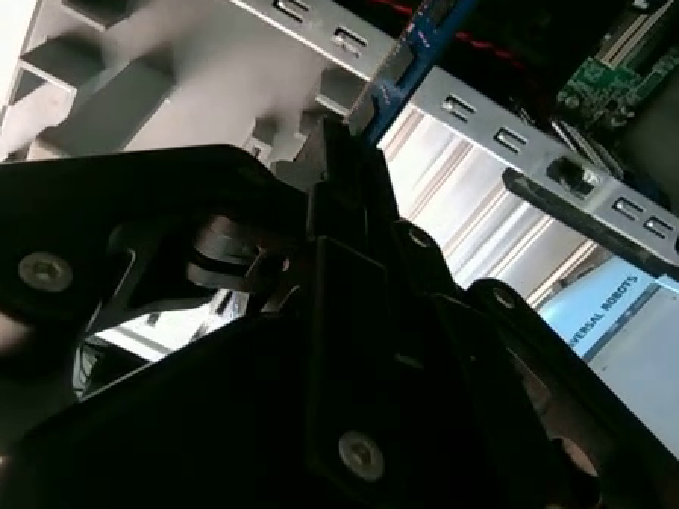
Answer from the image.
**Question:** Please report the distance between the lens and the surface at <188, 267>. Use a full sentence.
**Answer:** From the viewpoint of this photo, the surface at <188, 267> is 11.1 cm away.

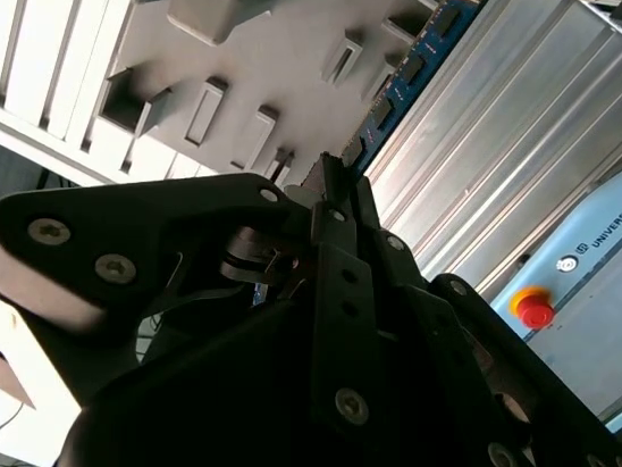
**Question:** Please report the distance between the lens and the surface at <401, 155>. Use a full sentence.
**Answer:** From the viewpoint of this photo, the surface at <401, 155> is 38.8 cm away.

